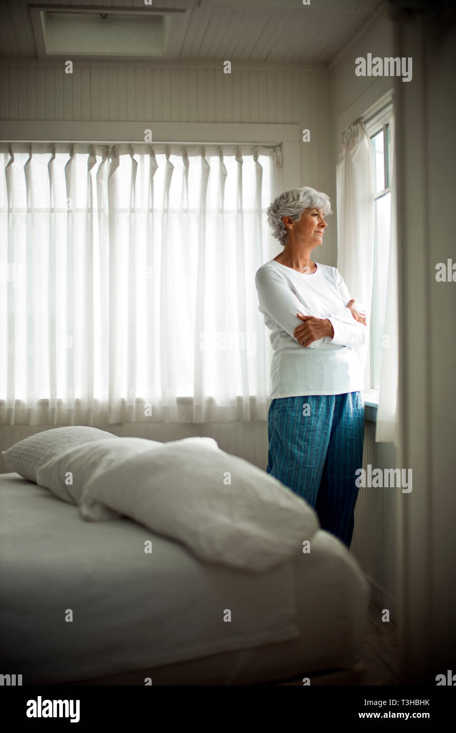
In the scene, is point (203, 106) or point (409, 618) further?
point (203, 106)

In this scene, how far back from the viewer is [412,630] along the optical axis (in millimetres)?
1058

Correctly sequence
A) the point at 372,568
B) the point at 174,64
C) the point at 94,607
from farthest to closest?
the point at 174,64 > the point at 372,568 > the point at 94,607

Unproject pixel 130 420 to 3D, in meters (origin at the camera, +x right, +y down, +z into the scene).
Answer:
(-0.50, 0.27, 2.99)

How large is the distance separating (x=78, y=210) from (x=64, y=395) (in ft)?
3.17

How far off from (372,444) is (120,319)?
143 cm

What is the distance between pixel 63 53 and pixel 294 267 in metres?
1.58

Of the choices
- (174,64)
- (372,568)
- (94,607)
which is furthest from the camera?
(174,64)

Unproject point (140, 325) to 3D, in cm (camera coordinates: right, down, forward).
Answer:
(-46, -22, 304)

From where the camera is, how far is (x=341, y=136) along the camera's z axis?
289cm

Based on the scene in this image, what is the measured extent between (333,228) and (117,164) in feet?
3.83

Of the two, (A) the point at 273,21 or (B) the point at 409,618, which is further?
(A) the point at 273,21

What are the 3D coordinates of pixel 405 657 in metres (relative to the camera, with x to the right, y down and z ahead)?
(0.32, 0.53, 1.06)

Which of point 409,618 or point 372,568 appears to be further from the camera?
point 372,568

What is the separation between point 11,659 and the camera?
0.98 m

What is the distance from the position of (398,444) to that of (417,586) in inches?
10.2

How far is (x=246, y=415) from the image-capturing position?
9.93 ft

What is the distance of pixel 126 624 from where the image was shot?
3.27 feet

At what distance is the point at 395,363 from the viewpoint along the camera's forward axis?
2.15 meters

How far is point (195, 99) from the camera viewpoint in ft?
9.78

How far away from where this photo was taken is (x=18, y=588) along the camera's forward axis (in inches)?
39.9

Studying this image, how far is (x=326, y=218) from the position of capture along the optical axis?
3.05 meters

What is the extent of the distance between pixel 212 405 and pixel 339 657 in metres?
2.00
